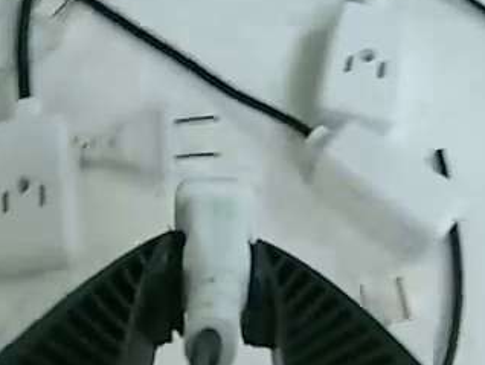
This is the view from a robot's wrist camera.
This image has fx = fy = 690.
Estimate the actual length of the white plastic plug seen at (382, 187).
[a] 5.6 cm
[b] 11.0 cm
a
